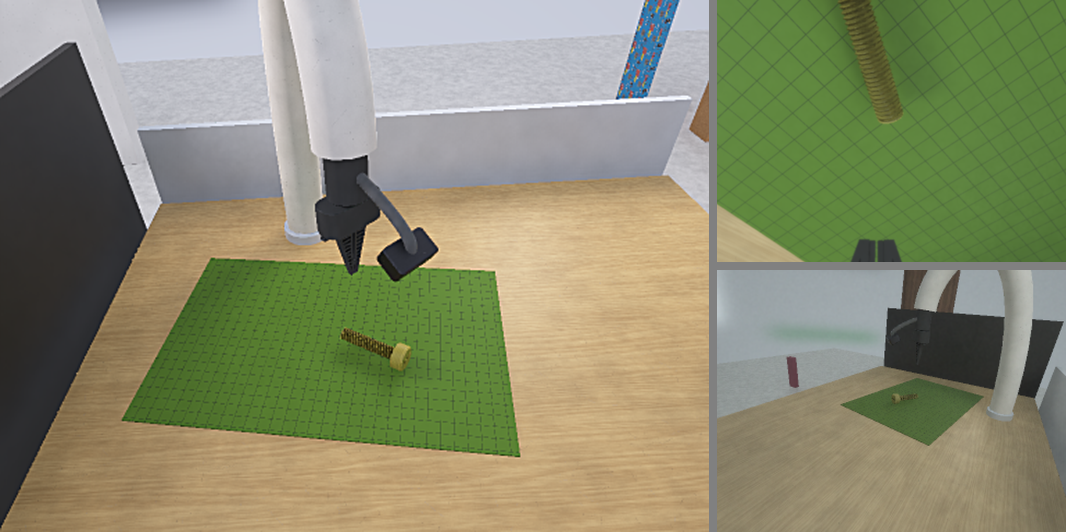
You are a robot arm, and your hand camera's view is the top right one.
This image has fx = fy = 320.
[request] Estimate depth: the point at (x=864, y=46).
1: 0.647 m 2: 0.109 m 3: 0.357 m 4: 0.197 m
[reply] 4
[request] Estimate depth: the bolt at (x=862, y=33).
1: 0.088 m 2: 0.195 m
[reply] 2
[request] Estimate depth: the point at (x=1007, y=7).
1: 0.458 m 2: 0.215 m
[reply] 2
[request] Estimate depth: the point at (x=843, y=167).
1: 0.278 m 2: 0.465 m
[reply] 1
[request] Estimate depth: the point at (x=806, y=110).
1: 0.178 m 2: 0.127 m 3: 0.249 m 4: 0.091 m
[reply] 3
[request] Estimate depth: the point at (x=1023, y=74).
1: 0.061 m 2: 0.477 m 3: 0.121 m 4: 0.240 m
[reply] 4
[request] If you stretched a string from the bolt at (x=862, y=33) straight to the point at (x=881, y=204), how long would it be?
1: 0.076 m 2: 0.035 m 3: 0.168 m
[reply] 3
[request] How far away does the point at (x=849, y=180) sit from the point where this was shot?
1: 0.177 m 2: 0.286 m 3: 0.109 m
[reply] 2
